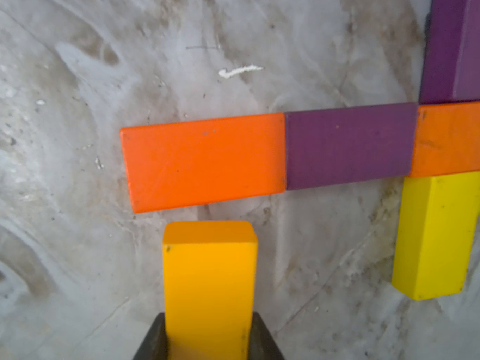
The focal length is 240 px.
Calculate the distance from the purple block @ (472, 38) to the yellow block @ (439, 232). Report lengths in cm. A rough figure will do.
8 cm
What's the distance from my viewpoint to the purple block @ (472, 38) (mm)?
94 mm
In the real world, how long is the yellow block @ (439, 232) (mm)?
59 mm
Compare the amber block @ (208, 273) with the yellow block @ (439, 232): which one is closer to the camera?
the amber block
